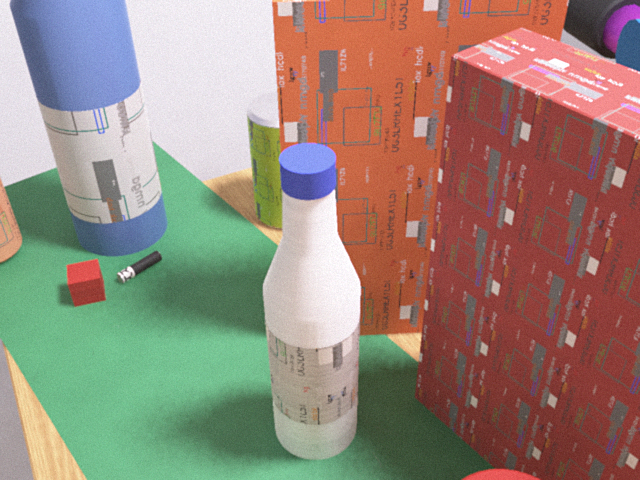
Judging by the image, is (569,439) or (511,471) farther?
(569,439)

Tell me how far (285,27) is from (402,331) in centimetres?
27.8

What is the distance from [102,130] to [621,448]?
0.453m

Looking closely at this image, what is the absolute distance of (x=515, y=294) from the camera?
403 mm

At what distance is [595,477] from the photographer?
413mm

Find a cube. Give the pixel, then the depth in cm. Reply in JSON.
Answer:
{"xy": [85, 282], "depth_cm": 61.3}

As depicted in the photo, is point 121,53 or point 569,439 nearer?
point 569,439

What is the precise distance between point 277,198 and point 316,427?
0.263 meters

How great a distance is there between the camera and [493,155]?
373 millimetres

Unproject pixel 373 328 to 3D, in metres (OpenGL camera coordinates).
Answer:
(0.044, -0.073, -0.588)

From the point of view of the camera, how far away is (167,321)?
2.001ft

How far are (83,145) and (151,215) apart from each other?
10.1 centimetres

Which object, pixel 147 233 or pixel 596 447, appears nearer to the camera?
pixel 596 447

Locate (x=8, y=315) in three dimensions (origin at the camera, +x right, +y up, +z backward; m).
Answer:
(-0.270, -0.066, -0.619)

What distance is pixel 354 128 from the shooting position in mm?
468

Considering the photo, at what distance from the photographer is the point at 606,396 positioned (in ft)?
1.243

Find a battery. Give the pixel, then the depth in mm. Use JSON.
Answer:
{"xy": [139, 267], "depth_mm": 652}

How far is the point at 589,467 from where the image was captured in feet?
1.356

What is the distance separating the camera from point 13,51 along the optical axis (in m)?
0.920
